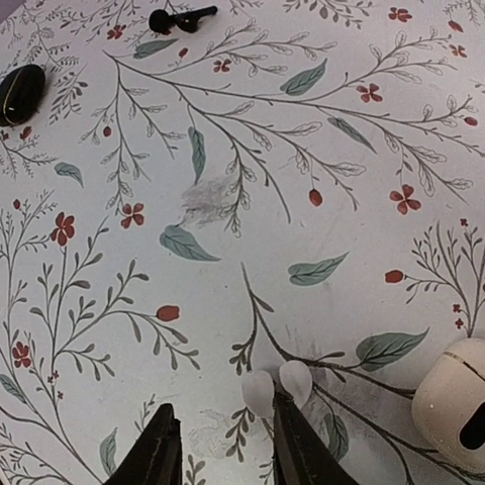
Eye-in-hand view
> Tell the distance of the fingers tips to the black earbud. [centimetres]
23.5
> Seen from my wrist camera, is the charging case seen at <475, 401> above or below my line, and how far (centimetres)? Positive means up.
-0.3
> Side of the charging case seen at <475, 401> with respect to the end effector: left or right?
right
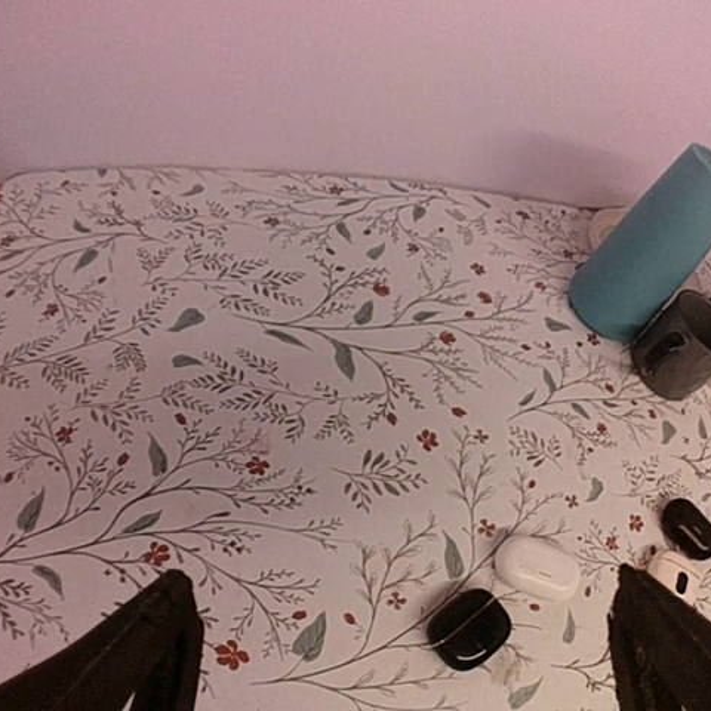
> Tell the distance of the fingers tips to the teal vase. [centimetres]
42.9
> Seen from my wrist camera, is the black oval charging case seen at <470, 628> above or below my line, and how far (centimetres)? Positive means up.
-18.7
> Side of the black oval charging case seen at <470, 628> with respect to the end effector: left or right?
right
